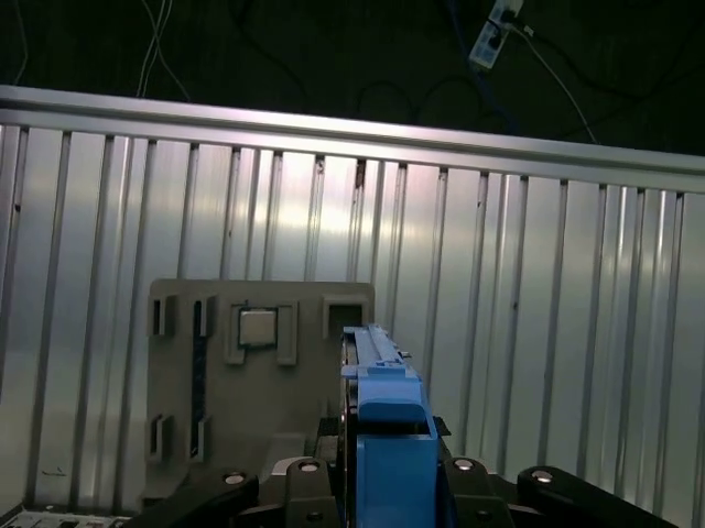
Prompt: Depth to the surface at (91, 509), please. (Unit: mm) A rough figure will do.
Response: 400

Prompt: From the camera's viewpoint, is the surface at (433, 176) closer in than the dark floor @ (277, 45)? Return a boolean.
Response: true

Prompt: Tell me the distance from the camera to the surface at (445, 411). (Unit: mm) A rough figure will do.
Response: 417

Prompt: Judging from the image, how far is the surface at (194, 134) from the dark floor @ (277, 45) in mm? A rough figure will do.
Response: 984

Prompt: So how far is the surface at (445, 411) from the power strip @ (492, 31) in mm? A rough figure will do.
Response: 1248

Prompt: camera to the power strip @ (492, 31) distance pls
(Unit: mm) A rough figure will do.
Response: 1279

